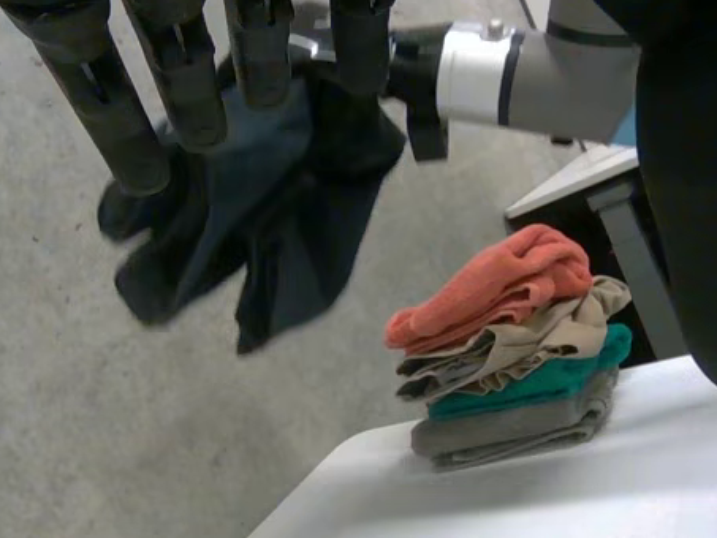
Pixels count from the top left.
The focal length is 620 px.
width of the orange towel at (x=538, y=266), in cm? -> 6.9 centimetres
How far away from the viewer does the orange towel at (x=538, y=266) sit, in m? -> 0.636 metres
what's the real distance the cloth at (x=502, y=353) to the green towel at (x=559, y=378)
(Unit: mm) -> 60 millimetres
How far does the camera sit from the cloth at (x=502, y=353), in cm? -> 62.0 centimetres
